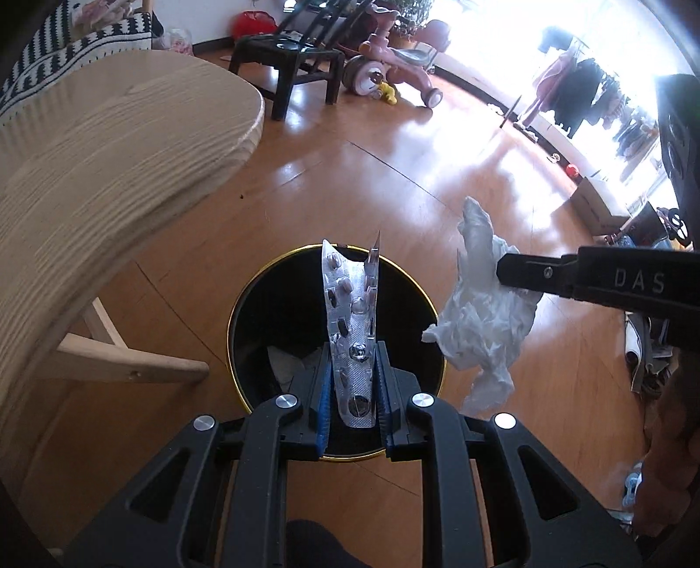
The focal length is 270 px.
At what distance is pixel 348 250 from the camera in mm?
330

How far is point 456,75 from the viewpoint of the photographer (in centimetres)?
217.2

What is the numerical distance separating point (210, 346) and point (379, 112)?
125.7 centimetres

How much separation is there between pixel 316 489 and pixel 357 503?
0.088 m

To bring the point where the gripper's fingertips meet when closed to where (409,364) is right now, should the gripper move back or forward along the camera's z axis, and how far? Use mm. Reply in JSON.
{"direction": "forward", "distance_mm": 238}

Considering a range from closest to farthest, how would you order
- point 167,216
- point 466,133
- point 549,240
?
point 167,216 → point 549,240 → point 466,133

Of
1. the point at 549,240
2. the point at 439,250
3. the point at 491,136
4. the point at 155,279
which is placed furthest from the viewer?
the point at 491,136

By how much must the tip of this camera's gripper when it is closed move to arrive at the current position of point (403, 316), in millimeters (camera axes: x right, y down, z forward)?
(74, 13, 242)

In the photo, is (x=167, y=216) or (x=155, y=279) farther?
(x=155, y=279)

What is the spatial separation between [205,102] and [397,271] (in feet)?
0.928

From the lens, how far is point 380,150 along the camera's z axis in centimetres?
94.6

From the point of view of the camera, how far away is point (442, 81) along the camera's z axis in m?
2.146

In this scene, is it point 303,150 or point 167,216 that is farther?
point 303,150

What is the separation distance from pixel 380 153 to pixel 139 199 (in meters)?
0.996

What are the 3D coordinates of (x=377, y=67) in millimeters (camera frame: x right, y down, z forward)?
(134, -1111, 1055)

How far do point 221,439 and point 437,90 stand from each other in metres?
1.826

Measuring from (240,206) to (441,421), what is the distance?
0.691 meters

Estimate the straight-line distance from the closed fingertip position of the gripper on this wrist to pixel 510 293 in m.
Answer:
0.096

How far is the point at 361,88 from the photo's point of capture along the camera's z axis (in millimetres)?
1125

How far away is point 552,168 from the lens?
1907 millimetres

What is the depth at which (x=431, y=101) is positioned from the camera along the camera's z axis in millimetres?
1353

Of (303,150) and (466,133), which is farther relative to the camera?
(466,133)

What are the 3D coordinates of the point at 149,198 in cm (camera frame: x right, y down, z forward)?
(-7.9, -3.3, 8.0)

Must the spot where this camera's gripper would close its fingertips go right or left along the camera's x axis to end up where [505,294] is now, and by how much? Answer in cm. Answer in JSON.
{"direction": "right", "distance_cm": 8.9}

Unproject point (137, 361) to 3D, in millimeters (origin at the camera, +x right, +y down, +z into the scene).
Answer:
(-248, 90, 229)

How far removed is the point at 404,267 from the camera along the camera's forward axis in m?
0.691

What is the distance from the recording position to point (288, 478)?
0.388 meters
